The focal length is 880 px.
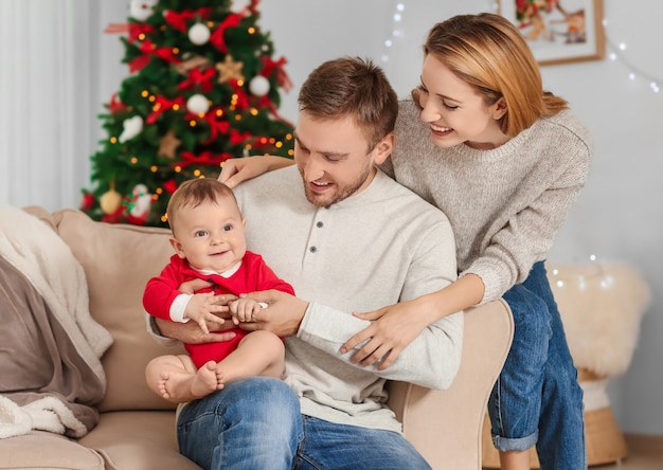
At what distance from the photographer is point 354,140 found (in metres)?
1.94

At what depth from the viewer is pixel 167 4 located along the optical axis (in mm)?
3771

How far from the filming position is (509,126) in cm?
203

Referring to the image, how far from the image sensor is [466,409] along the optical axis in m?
1.93

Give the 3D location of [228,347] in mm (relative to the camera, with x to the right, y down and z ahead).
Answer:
(-215, 234, 1836)

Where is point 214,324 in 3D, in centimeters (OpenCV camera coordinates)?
(-24, 18, 182)

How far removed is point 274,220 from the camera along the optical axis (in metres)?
2.08

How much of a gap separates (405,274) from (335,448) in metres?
0.42

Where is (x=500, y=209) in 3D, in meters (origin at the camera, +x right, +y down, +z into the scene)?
(0.41, -0.06, 2.16)

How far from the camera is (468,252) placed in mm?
2184

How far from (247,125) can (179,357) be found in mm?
2017

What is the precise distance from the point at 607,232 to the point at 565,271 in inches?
15.9

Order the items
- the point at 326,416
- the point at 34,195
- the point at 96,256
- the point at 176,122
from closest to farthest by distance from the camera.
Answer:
the point at 326,416
the point at 96,256
the point at 176,122
the point at 34,195

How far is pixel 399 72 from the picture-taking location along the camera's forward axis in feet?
14.2

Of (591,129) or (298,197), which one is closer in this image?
(298,197)

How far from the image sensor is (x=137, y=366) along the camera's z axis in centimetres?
230

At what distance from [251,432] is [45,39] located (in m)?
3.42

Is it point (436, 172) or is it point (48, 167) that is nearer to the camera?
point (436, 172)

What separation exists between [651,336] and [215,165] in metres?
1.95

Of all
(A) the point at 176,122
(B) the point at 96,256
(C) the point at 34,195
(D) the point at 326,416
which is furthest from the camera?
(C) the point at 34,195

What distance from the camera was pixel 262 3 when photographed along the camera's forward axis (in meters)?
4.76

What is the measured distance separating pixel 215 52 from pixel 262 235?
1.94 m

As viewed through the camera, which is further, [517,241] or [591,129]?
[591,129]
